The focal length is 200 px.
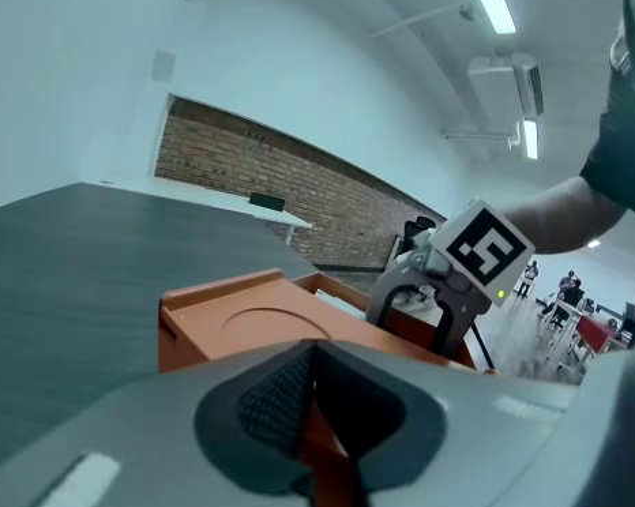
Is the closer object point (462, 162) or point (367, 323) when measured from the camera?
point (367, 323)

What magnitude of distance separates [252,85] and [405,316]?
6.302 feet

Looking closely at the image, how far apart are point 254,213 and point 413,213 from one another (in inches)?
120.76

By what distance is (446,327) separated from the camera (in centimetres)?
19.6

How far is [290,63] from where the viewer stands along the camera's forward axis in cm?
138.4

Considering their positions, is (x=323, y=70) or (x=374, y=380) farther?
(x=323, y=70)

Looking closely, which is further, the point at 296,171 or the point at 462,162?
the point at 462,162

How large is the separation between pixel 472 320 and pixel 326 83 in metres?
2.236

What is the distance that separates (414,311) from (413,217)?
6.011ft

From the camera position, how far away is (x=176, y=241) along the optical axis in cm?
39.5

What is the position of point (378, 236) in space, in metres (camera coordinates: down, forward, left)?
(-0.254, 3.040, -0.920)

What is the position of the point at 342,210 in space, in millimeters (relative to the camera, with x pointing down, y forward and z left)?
(-529, 2482, -312)

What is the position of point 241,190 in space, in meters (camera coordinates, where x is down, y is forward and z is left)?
(-0.578, 1.754, 0.692)

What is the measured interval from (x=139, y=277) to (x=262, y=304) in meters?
0.225

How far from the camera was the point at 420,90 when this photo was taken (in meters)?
2.247

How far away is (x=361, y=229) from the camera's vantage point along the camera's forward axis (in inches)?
109.71

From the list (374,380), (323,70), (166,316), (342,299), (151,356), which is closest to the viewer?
(374,380)

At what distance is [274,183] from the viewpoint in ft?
6.224

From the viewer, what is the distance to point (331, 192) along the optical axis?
2.294 m

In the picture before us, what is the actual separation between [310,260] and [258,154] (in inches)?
53.14

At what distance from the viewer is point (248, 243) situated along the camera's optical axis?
55.0 centimetres

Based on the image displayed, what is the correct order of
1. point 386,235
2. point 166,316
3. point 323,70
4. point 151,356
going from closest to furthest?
point 166,316 → point 151,356 → point 323,70 → point 386,235

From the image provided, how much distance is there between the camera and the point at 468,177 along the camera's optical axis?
3872 mm
